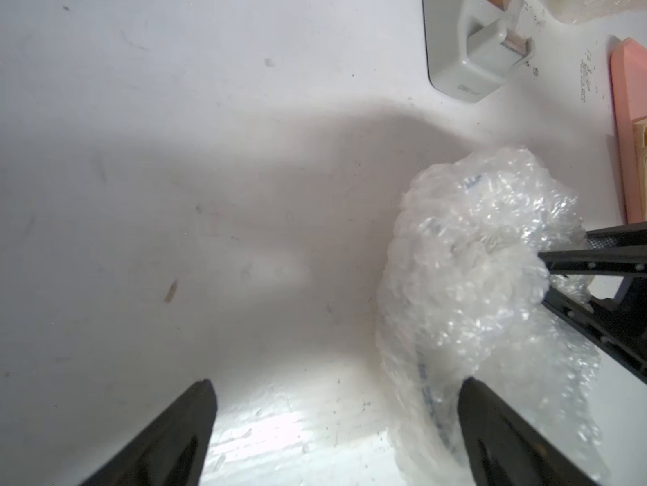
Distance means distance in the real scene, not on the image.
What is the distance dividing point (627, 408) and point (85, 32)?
528 mm

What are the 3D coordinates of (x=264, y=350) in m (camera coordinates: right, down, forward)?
(-0.026, 0.045, 0.124)

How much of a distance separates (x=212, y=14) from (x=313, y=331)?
0.460 ft

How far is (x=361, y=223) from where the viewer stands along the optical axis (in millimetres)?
148

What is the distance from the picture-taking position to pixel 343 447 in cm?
13.9

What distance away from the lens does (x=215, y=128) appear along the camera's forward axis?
0.118 metres

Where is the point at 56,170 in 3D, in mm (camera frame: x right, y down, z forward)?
(-90, -23, 97)

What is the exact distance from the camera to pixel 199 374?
113mm

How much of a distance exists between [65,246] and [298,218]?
8.4cm

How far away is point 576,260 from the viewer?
12.5 cm

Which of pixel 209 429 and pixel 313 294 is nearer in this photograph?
pixel 209 429

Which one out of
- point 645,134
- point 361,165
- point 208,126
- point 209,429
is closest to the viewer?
point 209,429

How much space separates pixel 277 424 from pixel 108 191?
0.112 m

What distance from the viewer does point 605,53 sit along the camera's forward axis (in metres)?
0.317

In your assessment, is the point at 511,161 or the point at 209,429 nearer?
the point at 209,429

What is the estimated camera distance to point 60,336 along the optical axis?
96mm

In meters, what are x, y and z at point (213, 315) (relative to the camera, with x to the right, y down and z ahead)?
(-0.045, 0.028, 0.116)

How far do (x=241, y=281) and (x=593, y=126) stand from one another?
1.321ft

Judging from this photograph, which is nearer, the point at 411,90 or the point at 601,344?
the point at 601,344

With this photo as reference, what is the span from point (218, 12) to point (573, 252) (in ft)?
0.639

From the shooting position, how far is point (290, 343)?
12.9cm

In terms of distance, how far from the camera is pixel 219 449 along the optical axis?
0.115 metres

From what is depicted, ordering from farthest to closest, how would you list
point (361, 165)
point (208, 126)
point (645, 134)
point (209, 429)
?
point (645, 134), point (361, 165), point (208, 126), point (209, 429)
